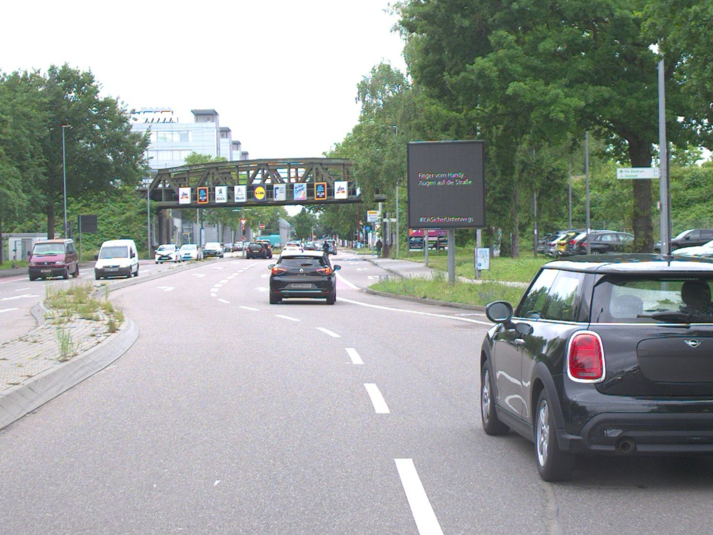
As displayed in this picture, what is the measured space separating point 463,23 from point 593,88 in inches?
171

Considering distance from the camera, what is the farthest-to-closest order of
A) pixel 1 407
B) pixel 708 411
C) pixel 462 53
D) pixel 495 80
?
pixel 462 53 > pixel 495 80 > pixel 1 407 > pixel 708 411

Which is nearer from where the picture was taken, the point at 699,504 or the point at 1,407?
the point at 699,504

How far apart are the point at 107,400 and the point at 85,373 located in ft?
6.53

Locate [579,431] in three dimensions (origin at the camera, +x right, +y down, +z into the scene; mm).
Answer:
(1316, 963, 9702)

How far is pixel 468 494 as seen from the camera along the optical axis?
9.87 meters

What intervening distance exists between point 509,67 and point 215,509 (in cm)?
3444

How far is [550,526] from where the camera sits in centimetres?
877

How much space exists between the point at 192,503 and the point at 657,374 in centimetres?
275

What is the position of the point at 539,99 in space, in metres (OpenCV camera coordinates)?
(4.71, -4.29, 42.29)

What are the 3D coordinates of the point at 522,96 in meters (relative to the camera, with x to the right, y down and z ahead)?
(5.08, -5.20, 50.17)

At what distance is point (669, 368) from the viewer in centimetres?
928

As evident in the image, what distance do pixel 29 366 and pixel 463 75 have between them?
28583 mm

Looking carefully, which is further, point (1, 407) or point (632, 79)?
point (632, 79)

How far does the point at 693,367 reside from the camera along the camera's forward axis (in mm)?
9002

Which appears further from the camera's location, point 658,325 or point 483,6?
point 483,6

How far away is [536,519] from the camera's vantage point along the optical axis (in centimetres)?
889

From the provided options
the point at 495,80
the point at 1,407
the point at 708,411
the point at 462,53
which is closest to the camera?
the point at 708,411

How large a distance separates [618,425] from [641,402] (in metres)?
0.25

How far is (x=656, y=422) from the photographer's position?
30.2 ft

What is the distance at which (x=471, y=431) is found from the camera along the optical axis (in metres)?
13.1

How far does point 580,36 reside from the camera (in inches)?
1704

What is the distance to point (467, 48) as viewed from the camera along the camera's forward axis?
45.2m
